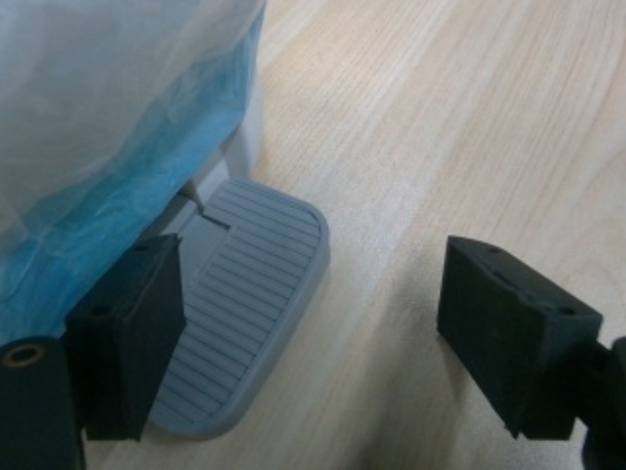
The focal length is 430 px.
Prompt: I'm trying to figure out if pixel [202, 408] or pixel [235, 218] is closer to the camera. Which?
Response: Pixel [202, 408].

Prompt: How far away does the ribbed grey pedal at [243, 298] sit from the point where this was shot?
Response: 11.0 cm.

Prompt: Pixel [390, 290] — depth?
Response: 11.9 cm.

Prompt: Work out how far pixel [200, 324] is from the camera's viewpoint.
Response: 10.7 cm.

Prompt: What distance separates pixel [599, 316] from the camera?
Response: 6.8 cm.

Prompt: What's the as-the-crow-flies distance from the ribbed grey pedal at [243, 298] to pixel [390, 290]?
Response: 4.0 cm.

